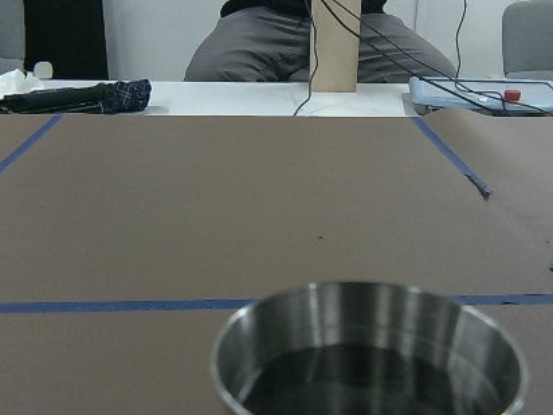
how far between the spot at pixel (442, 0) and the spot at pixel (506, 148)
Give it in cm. 211.9 cm
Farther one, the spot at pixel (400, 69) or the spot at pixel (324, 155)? Farther: the spot at pixel (400, 69)
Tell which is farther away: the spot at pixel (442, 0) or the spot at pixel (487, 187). The spot at pixel (442, 0) is the farther one.
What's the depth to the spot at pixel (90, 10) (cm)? That's 230.6 cm.
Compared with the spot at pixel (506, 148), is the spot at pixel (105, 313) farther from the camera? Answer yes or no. No
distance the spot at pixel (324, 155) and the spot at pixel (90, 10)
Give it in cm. 198.3 cm
